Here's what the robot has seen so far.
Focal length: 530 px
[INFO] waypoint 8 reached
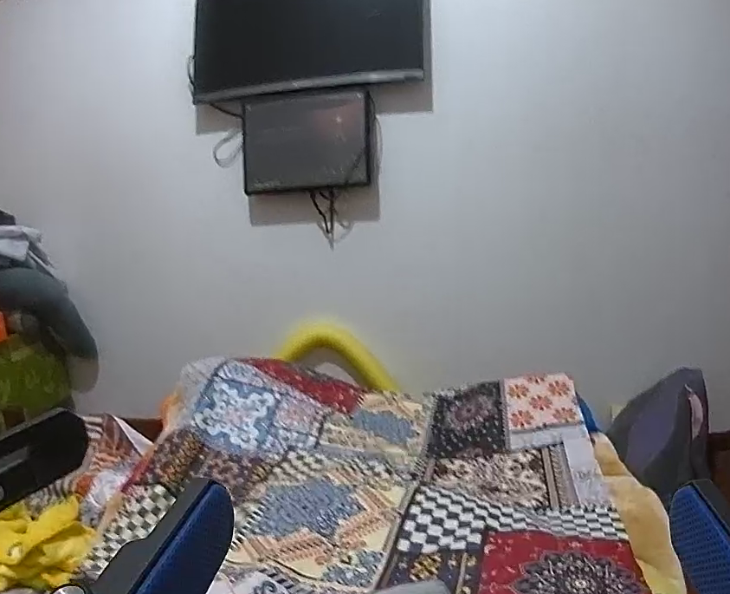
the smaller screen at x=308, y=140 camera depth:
5 ft
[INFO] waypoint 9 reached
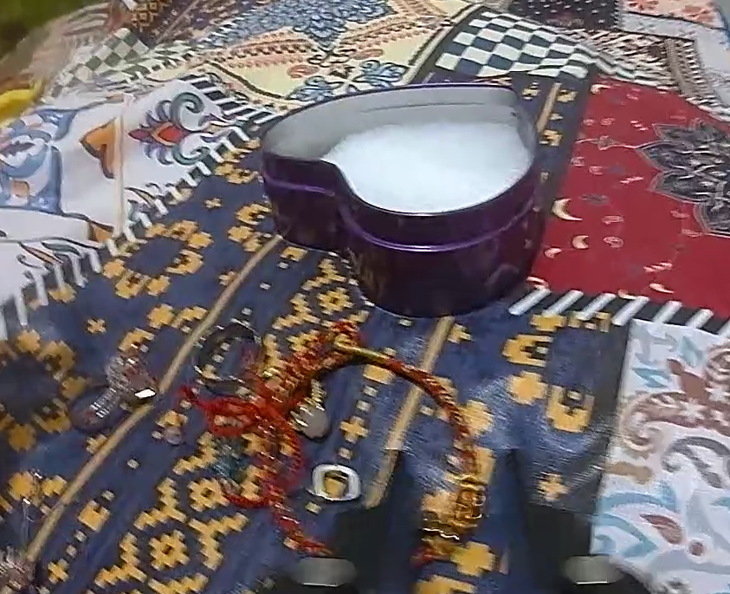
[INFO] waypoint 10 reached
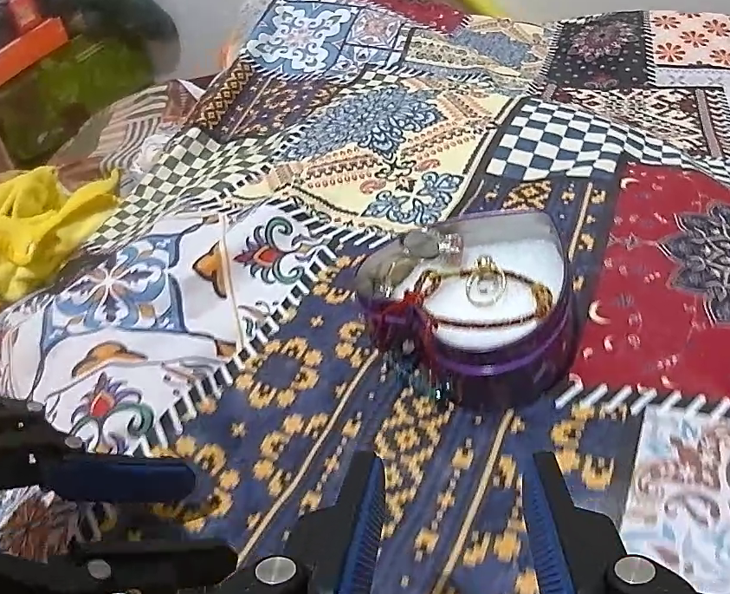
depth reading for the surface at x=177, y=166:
2 ft
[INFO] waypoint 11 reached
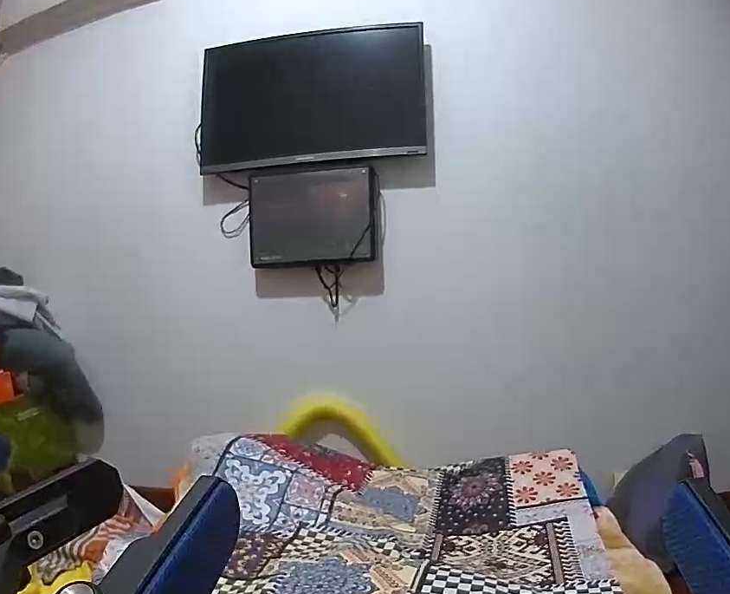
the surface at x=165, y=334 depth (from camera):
6 ft
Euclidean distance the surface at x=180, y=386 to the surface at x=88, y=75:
4 ft
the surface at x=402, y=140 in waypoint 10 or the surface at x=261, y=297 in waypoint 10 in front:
the surface at x=261, y=297 in waypoint 10
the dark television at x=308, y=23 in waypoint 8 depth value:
5 ft
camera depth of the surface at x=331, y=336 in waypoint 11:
6 ft
